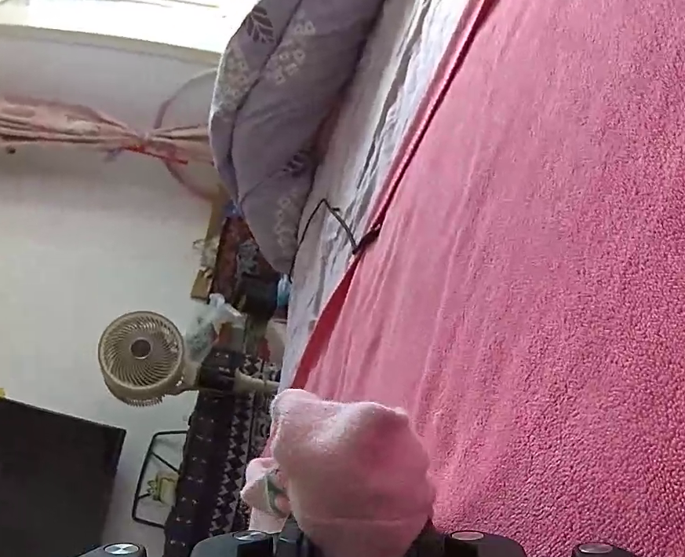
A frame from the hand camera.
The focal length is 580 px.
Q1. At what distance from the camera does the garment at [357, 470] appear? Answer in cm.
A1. 10.3 centimeters

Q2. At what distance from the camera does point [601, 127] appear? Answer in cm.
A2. 15.9 centimeters

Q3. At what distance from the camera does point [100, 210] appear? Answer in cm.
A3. 261.6 centimeters

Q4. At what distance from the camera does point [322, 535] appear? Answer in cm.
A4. 10.1 centimeters

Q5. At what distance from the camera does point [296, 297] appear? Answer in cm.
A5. 90.1 centimeters

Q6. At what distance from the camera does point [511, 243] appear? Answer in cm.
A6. 20.2 centimeters

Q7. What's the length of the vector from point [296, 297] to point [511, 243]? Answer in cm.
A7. 71.2 centimeters

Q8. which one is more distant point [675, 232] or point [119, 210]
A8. point [119, 210]

